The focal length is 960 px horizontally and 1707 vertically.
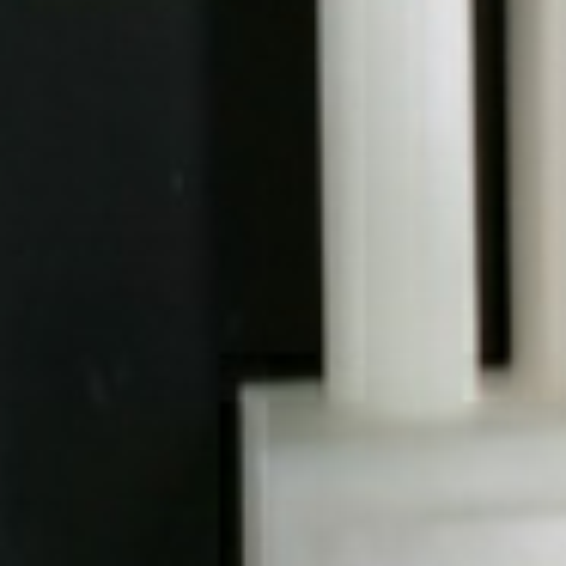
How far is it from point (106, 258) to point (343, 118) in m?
0.03

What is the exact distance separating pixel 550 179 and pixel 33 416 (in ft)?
0.18

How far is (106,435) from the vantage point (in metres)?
0.10

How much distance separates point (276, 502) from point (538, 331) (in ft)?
0.12

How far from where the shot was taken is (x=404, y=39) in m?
0.09

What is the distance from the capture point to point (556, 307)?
0.322ft

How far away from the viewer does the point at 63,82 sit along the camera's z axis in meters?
0.10

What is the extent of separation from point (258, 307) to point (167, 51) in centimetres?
1.9

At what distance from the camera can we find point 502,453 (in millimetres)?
81

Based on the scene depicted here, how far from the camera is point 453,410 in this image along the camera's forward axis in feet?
0.30

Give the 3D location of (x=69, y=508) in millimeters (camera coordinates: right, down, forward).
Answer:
(-23, 14, 105)

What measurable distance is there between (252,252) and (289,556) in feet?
0.10

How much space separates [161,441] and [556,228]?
43mm

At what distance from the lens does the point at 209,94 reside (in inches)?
4.15

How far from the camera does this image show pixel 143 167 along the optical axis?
105 millimetres

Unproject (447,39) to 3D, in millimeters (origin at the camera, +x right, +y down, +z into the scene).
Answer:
(15, -13, 90)

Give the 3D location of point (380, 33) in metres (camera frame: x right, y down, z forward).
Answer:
(0.009, -0.013, 0.090)

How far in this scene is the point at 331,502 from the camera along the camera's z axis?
79mm
